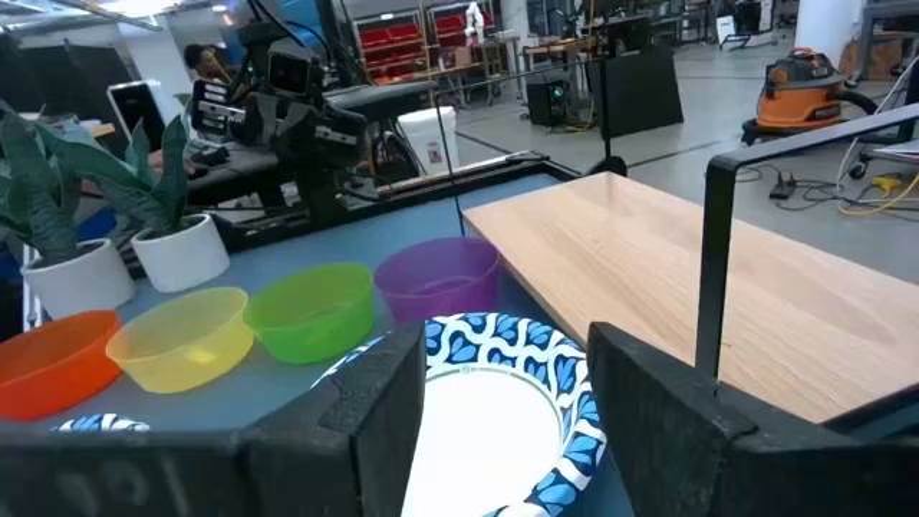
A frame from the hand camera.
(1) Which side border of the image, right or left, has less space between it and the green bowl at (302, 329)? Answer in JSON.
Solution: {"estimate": "left"}
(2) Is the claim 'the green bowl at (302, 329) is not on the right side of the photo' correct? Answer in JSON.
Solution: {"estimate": "yes"}
